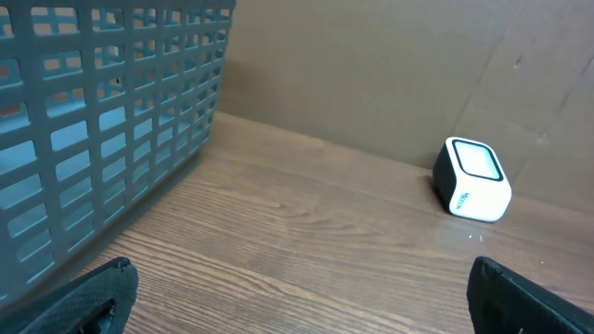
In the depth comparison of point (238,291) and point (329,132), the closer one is point (238,291).
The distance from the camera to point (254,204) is 40.1 centimeters.
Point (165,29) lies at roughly 24.7 centimeters from the camera.
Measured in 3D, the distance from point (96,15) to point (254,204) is 26.4 centimeters.
